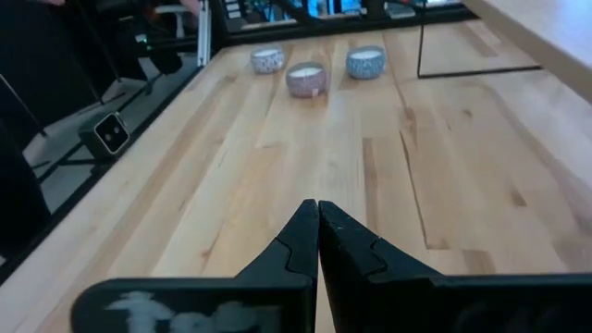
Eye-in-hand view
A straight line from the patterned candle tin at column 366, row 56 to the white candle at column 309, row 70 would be nine centimetres long.
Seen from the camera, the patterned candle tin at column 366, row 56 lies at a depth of forty-six centimetres.
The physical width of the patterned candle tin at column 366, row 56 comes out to six centimetres.
